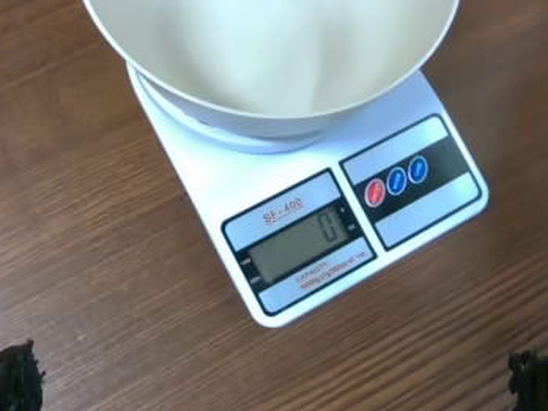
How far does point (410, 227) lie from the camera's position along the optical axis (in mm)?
279

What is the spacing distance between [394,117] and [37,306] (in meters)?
0.219

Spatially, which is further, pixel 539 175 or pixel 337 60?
pixel 539 175

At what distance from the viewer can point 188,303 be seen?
27.9 centimetres

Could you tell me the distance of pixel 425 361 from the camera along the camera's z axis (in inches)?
11.03

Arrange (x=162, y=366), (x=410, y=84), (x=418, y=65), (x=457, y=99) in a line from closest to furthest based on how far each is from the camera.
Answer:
(x=418, y=65) → (x=162, y=366) → (x=410, y=84) → (x=457, y=99)

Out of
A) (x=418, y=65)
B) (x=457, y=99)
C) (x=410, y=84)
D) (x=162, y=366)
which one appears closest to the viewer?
(x=418, y=65)

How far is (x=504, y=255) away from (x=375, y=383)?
0.350 feet

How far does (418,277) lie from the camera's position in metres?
0.290

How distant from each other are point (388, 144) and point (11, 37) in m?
0.232

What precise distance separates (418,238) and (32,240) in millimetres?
210

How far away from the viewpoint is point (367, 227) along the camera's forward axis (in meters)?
0.276

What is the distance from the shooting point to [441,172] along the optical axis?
284mm

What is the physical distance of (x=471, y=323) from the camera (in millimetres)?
286

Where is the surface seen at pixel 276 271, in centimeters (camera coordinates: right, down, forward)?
(0.1, 3.4, 26.7)

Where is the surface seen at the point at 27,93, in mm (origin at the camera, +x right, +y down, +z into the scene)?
(-143, -65, 299)

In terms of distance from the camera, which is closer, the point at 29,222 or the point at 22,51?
the point at 29,222

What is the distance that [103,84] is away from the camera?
0.996 ft

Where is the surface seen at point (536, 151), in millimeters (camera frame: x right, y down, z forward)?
(164, -33, 313)

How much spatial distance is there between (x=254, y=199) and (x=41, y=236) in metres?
0.118

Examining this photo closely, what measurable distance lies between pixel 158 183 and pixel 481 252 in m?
0.191

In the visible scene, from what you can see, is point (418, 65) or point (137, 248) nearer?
point (418, 65)

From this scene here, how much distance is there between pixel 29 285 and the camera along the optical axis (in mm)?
275
